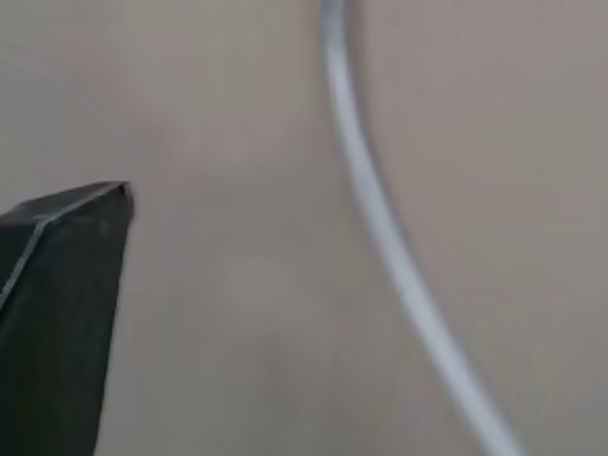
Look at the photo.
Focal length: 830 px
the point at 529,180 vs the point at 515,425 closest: point at 515,425
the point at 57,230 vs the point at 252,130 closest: point at 57,230
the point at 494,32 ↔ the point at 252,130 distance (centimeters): 8.3
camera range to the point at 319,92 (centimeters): 21.8
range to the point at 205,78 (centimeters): 21.4
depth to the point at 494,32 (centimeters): 23.9
